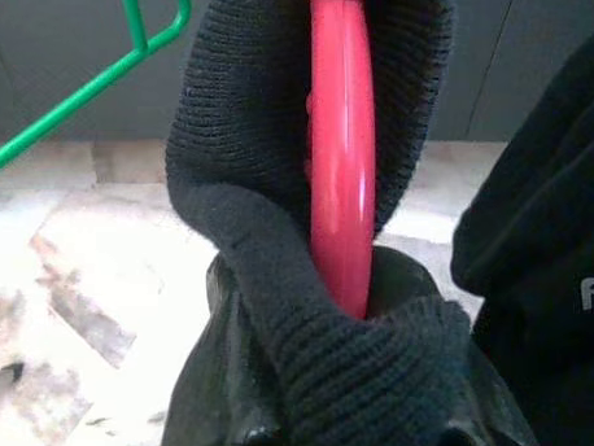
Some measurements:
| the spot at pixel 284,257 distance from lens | 6.7 cm. |
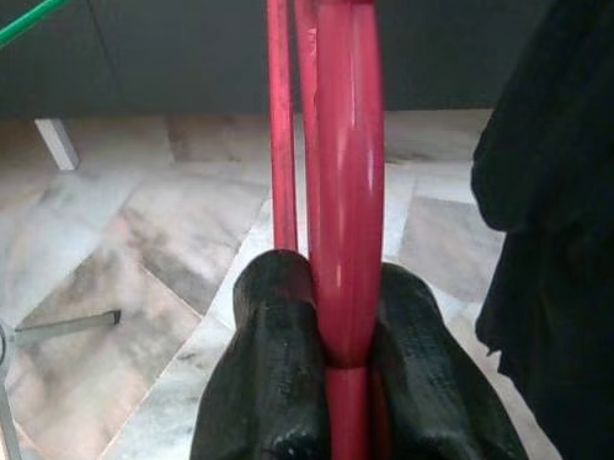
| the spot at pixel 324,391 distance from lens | 6.1 cm. |
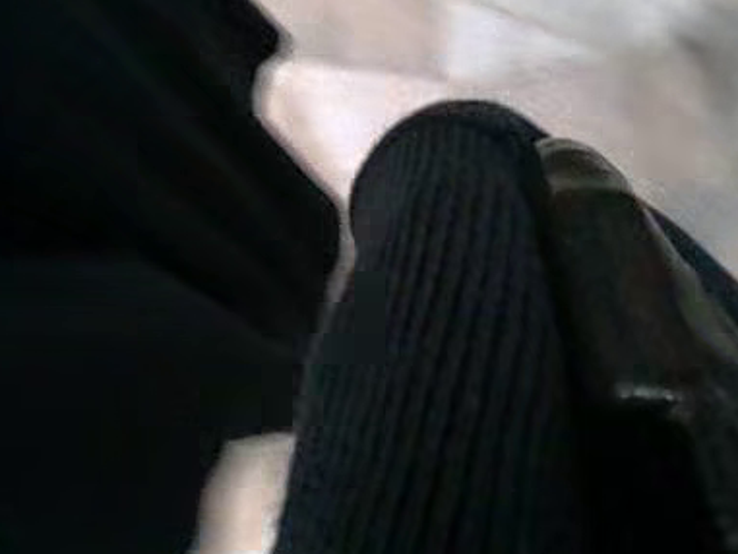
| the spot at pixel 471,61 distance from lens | 83.3 cm. |
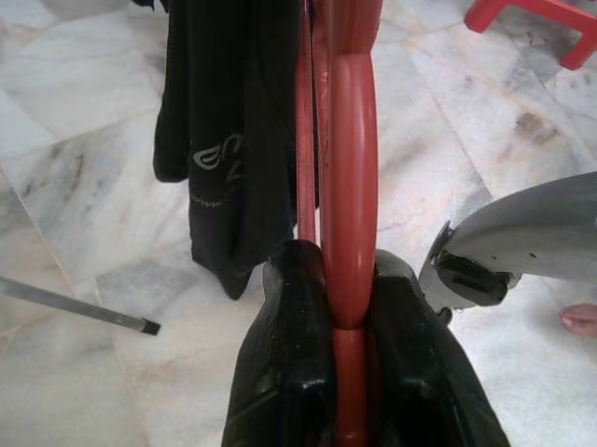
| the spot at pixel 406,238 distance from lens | 85.1 cm. |
